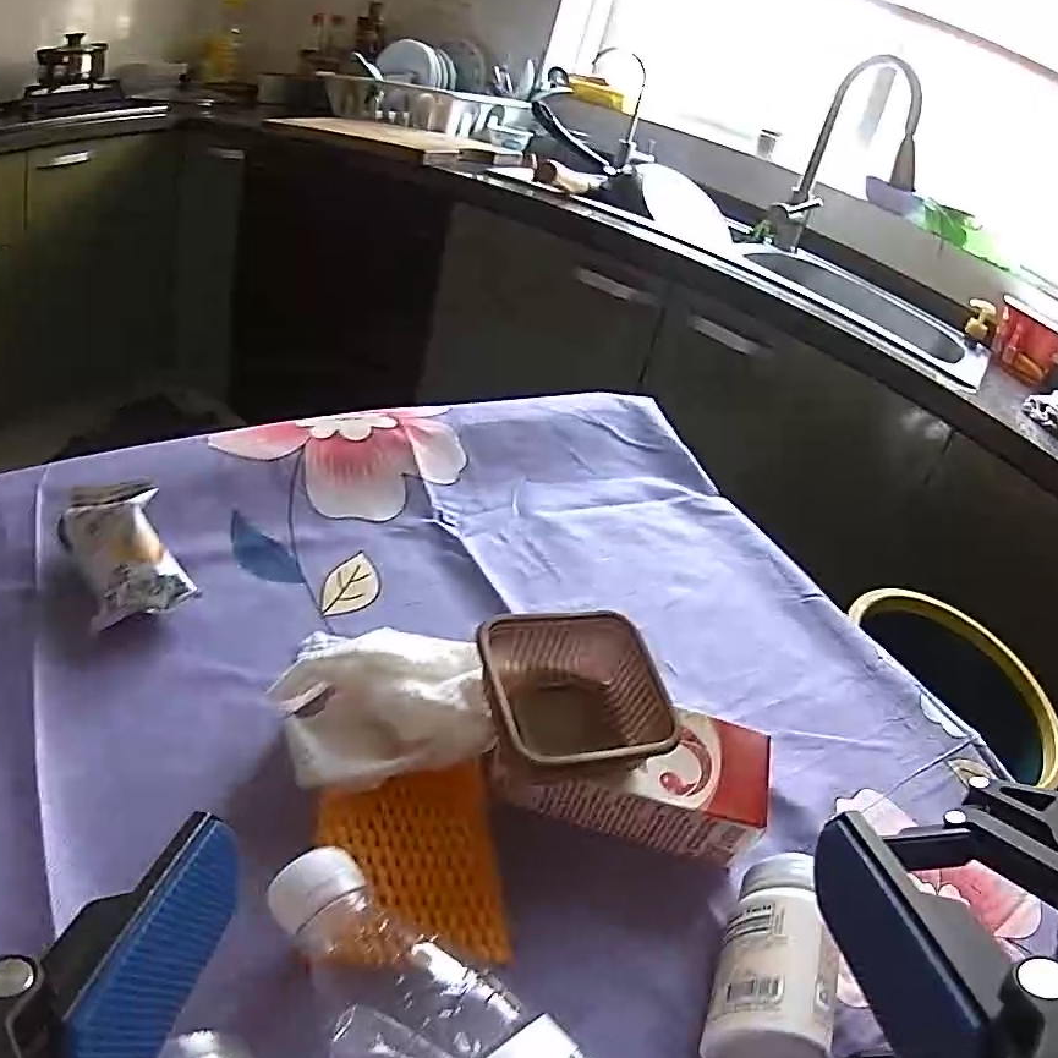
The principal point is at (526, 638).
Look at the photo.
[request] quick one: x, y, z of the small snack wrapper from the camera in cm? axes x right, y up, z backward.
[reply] (-18.8, 3.4, -31.5)
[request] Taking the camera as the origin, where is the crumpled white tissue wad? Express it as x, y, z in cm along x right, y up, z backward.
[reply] (-5.3, -3.2, -28.5)
